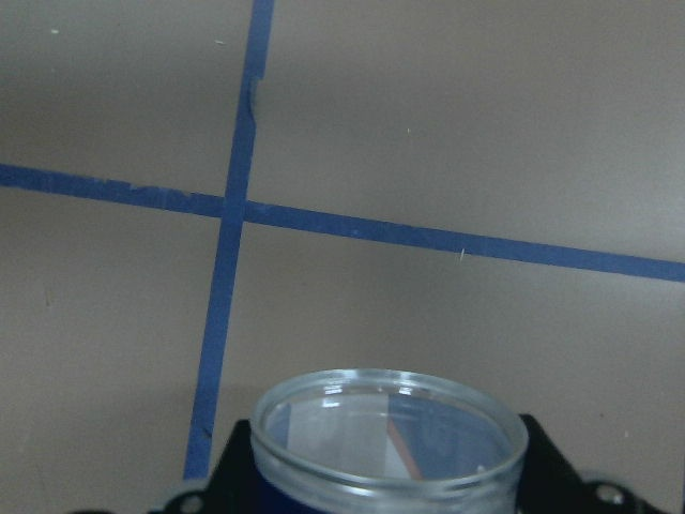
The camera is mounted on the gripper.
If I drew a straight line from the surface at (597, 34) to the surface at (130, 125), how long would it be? about 24.1 cm
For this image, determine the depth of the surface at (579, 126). about 25.6 cm
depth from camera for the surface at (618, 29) about 26.5 cm
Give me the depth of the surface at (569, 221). about 25.1 cm
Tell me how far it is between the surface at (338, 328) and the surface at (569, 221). about 12.9 cm
